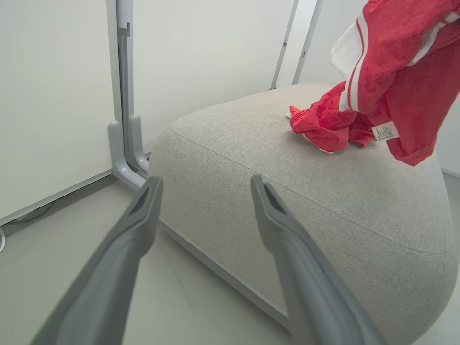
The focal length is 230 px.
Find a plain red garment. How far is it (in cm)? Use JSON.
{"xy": [407, 53], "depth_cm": 25.2}
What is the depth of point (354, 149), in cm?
43.3
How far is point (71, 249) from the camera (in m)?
0.59
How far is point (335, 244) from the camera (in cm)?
31.6
